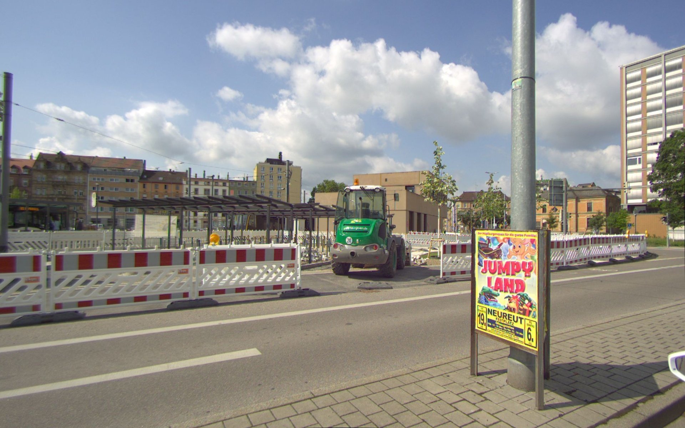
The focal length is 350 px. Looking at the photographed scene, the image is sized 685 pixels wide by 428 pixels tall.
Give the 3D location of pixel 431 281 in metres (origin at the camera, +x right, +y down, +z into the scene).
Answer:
(2.35, 1.71, 9.61)

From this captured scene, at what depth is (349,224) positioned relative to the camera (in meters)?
9.94

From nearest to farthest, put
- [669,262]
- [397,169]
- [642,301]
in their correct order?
[642,301] → [669,262] → [397,169]

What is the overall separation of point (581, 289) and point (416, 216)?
2805 centimetres

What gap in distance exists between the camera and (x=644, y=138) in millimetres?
76607

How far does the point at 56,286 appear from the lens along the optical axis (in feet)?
26.1

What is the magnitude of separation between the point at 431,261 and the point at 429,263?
91 cm

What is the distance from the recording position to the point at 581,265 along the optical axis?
13476mm

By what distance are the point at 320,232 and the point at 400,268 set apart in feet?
59.9

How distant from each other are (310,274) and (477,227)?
773cm

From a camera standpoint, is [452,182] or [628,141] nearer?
[452,182]

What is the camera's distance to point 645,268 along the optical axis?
490 inches

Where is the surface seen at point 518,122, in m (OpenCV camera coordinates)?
(1.44, -0.76, 2.93)

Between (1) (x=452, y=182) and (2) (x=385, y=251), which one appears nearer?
(2) (x=385, y=251)

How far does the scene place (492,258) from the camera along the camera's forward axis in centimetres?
291

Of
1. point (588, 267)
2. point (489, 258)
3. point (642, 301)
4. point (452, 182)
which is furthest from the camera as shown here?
point (452, 182)

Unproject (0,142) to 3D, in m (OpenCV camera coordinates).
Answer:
(-13.20, -2.72, 13.48)

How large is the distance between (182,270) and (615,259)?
59.9 feet

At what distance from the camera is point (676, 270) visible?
11478mm

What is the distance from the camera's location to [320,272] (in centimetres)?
1075

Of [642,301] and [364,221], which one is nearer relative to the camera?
[642,301]

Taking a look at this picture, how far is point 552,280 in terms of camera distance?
31.2ft

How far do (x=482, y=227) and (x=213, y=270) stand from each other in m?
10.9
